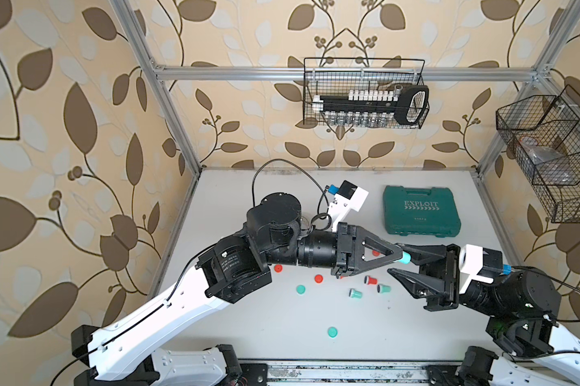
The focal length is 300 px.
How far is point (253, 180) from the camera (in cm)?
45.5
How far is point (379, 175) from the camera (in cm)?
121.8
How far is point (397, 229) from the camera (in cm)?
99.6
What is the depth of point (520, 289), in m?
0.416
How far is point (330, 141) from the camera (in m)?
1.154
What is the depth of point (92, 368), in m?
0.380
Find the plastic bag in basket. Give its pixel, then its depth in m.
(551, 164), 0.707 m
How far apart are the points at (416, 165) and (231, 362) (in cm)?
97.4
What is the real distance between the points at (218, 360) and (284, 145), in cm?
77.9
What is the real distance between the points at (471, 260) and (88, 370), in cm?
50.9
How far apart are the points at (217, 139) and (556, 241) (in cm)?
118.9
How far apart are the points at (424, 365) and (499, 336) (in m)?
0.378
